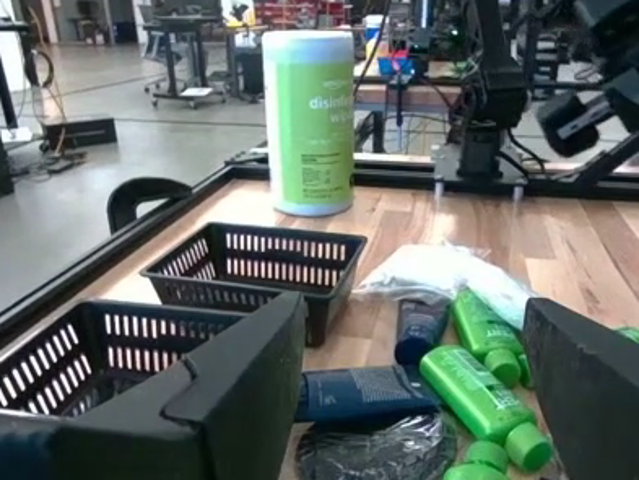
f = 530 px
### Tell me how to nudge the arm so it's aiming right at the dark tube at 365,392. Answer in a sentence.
Move the gripper 1.3 centimetres to the left and 14.5 centimetres down.

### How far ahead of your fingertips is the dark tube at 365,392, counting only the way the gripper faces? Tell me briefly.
Around 17.6 centimetres forward.

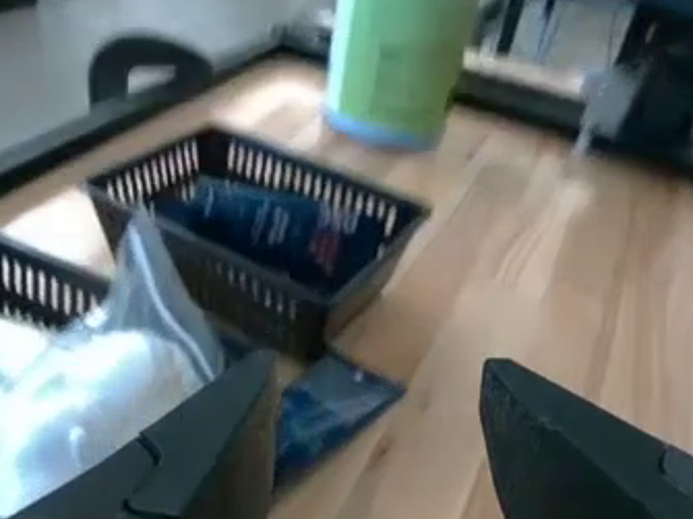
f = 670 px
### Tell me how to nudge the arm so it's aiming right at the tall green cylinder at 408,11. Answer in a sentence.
Move the gripper 5.2 centimetres to the right and 7.4 centimetres up.

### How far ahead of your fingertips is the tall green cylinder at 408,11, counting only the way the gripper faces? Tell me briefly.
Around 41.9 centimetres forward.

